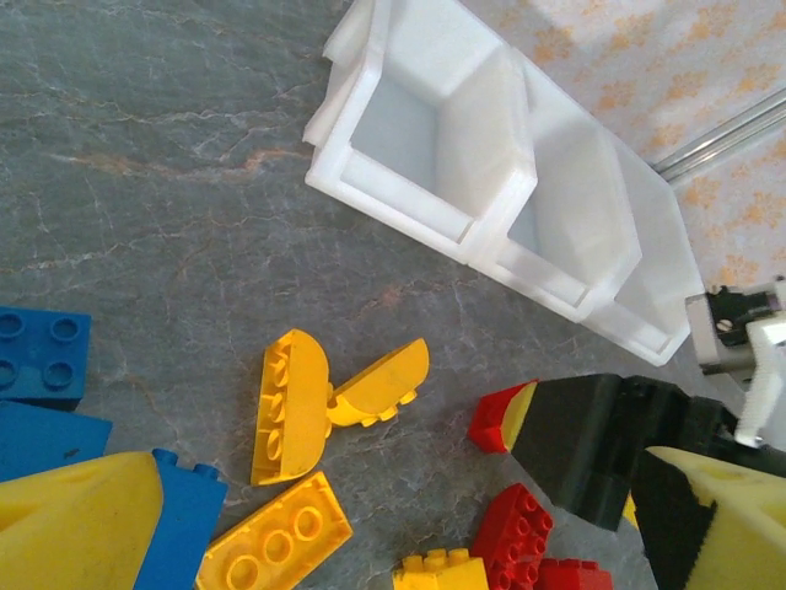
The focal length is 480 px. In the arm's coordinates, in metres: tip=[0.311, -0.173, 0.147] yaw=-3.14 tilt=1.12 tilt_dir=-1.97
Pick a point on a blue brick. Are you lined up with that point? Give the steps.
Blue brick: at (186, 509)
Spot straight below the gripper: (206, 516)
Error right in the image: about -0.008 m
Error up in the image: about 0.002 m
Image right, in the arm's axes = (cos(yaw), sin(yaw)) = (cos(-3.14), sin(-3.14)) = (-1.000, -0.002)
Image up, in the arm's axes = (-sin(yaw), cos(yaw)) = (0.002, -1.000)
Move = error right * image right + error up * image up = -0.008 * (-1.000, -0.002) + 0.002 * (0.002, -1.000) = (0.008, -0.002) m
Goal = tip + move = (0.311, -0.173) + (0.008, -0.002) = (0.319, -0.175) m
Distance to move = sqrt(0.008^2 + (-0.002)^2) = 0.008 m
Lined up (within 0.02 m)? 0.008 < 0.02, so yes
